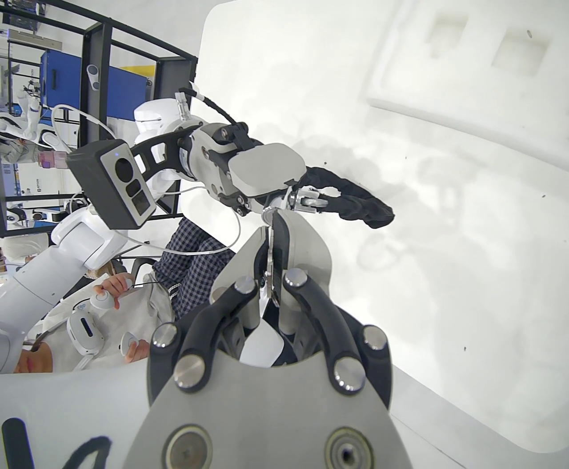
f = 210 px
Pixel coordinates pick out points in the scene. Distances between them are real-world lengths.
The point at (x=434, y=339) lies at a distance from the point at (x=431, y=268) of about twelve centimetres.
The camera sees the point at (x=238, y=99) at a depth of fifty-one centimetres.
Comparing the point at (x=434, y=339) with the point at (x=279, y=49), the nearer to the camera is the point at (x=434, y=339).
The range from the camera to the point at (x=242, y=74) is forty-nine centimetres.
